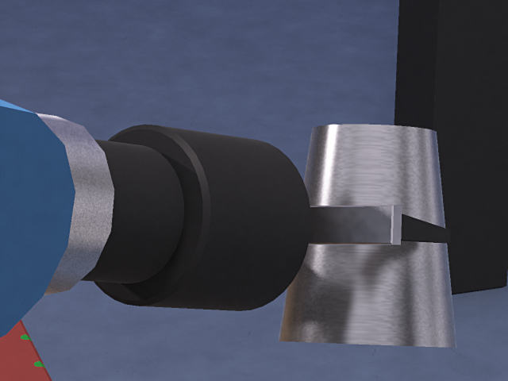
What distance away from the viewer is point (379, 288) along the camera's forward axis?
85.0 cm

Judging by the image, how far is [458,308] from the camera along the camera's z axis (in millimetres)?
2554

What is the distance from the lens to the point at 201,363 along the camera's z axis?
2.43 meters

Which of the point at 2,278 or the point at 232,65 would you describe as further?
the point at 232,65

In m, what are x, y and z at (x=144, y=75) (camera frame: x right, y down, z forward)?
(-0.157, -0.166, 3.208)

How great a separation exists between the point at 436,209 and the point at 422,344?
0.180 ft

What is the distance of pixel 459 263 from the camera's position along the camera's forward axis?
2567 millimetres

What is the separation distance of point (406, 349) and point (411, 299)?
5.309 feet

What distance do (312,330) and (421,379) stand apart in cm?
156.2

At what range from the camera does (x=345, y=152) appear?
0.86 metres

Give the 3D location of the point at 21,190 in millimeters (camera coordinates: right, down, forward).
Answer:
(-70, 0, 671)

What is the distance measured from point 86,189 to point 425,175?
194mm

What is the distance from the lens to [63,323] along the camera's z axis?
2.51 meters

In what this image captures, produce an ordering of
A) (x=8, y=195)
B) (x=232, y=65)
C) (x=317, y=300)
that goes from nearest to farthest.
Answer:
1. (x=8, y=195)
2. (x=317, y=300)
3. (x=232, y=65)

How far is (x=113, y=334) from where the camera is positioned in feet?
8.15

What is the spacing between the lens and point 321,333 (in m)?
0.85

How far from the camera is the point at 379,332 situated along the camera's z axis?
847 millimetres

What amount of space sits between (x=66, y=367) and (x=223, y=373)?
0.17m

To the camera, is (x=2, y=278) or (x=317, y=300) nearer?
(x=2, y=278)

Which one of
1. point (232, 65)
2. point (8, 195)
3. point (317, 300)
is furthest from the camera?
point (232, 65)

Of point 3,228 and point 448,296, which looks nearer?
point 3,228

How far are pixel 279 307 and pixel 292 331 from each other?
1.69 meters

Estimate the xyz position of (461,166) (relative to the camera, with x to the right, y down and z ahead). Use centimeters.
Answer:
(23.4, -2.7, 251.4)
